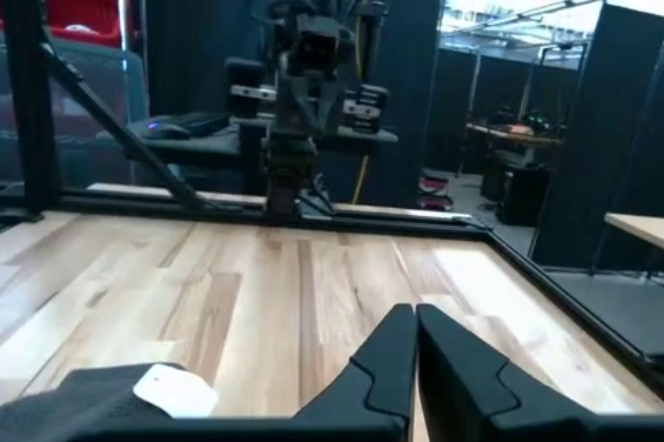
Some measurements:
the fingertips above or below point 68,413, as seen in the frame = above
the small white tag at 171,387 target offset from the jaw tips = left: 0.136 m, then down: 0.120 m, then forward: 0.131 m
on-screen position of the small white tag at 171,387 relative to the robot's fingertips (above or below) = below
